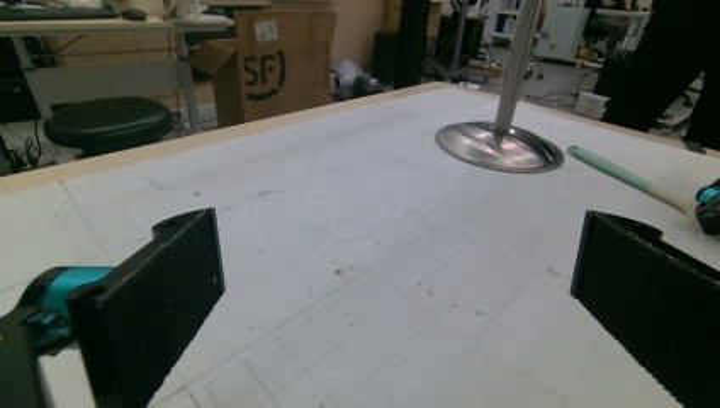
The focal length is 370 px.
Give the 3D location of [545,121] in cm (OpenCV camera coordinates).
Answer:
(30.3, -13.5, 59.9)

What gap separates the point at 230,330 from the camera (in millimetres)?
198

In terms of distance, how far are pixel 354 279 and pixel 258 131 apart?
30.1 centimetres

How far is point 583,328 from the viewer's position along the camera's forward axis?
21.6cm

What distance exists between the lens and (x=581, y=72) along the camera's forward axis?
362.1 centimetres

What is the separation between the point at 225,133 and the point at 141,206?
0.183 meters

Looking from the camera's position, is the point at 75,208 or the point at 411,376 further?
the point at 75,208

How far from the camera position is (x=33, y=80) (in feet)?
4.762

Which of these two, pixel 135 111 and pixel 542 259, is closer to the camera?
pixel 542 259

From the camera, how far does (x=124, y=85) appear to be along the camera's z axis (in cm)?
166.9

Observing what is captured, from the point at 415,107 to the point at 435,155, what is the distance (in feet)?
0.687

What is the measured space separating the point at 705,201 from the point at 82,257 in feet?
1.569

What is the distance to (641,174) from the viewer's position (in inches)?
16.92

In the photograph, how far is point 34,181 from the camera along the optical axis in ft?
1.076

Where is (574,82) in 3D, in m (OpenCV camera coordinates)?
(1.994, -1.132, 3.402)

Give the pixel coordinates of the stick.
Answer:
(620, 174)

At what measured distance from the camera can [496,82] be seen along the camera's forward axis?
3179mm

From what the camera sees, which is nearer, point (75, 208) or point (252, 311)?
point (252, 311)
